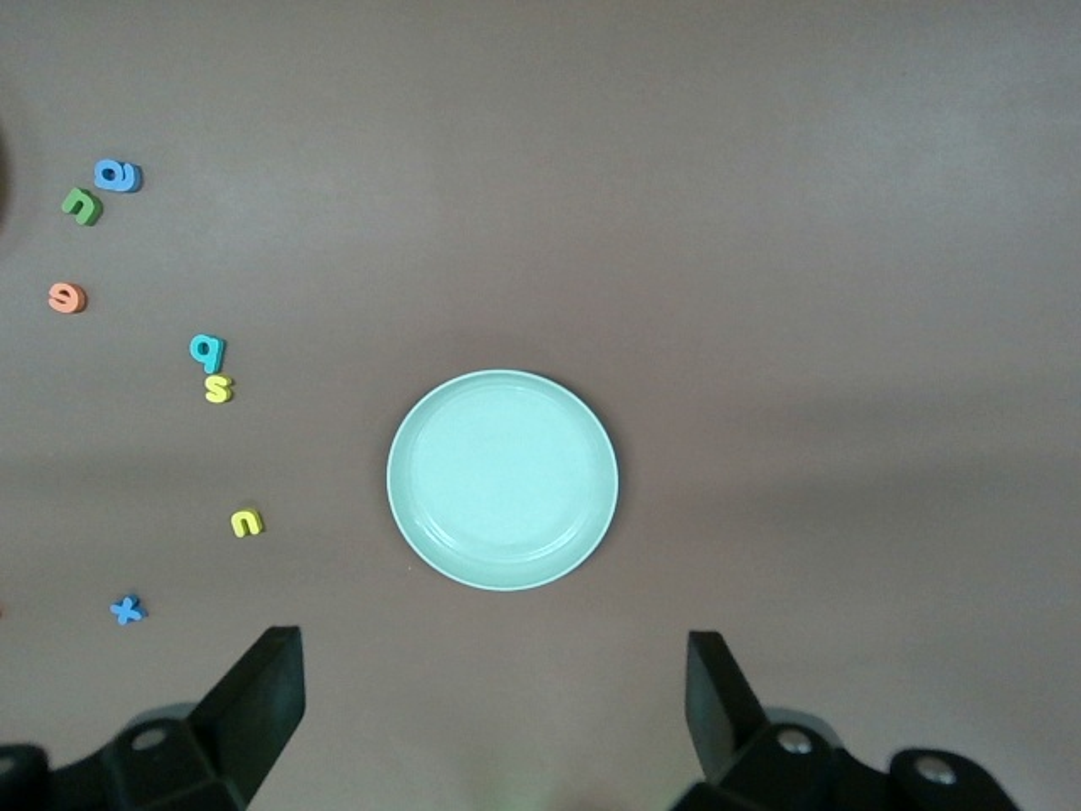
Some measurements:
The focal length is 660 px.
**Ignore everything else; how wide is the blue plate @ (x=500, y=468)?**
Just about 7.8 in.

